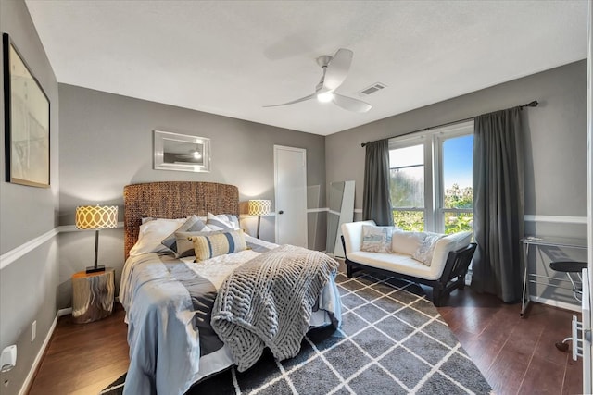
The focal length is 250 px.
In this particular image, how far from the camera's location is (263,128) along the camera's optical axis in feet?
14.2

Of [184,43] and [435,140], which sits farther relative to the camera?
[435,140]

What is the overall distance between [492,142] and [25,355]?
4.64 meters

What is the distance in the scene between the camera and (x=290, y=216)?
469 centimetres

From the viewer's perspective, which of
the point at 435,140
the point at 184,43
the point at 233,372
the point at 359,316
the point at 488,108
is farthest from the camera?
the point at 435,140

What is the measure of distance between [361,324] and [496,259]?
1863 mm

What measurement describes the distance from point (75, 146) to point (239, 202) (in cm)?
209

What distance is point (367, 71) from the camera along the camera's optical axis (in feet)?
8.52

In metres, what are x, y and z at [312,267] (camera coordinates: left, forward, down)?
(-0.14, 2.08, 0.60)

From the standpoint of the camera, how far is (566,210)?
256 cm

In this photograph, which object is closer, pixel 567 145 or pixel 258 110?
pixel 567 145

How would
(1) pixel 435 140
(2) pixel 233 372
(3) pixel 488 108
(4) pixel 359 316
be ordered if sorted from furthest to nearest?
1. (1) pixel 435 140
2. (3) pixel 488 108
3. (4) pixel 359 316
4. (2) pixel 233 372

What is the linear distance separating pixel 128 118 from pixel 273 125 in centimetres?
220

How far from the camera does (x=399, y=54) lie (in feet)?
7.52

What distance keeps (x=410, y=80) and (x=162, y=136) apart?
3.20 m

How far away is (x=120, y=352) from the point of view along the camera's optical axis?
2.00 meters

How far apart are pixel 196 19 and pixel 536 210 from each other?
12.6ft

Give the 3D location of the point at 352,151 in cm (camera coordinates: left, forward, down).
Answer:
(-109, 476, -90)

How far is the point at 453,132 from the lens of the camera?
346cm

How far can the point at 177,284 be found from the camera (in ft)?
5.52

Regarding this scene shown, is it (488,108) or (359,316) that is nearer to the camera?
(359,316)

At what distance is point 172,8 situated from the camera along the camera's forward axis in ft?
5.63

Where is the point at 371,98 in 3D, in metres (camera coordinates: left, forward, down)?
(-1.01, 3.32, -1.34)
